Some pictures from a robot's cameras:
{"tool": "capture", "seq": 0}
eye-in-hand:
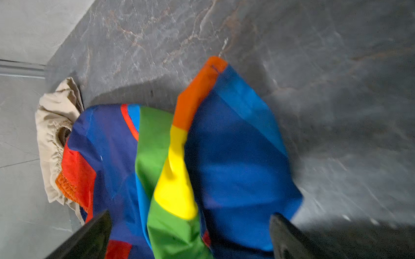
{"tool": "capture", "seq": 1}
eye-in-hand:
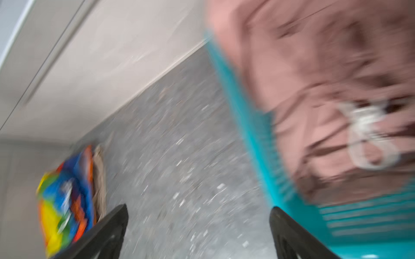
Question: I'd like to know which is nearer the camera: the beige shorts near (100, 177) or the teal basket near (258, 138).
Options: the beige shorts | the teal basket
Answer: the teal basket

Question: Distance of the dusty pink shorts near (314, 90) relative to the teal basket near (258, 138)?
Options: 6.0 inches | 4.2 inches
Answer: 4.2 inches

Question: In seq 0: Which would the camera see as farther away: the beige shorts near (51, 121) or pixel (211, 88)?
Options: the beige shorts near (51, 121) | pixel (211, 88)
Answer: the beige shorts near (51, 121)

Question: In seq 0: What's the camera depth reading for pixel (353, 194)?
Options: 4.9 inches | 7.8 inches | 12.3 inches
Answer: 4.9 inches

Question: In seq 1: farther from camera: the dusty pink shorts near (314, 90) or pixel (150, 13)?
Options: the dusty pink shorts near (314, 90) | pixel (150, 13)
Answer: pixel (150, 13)

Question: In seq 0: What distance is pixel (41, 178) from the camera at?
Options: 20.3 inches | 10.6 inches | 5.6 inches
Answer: 20.3 inches

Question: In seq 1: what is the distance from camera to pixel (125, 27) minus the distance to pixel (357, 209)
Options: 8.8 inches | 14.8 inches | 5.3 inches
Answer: 5.3 inches

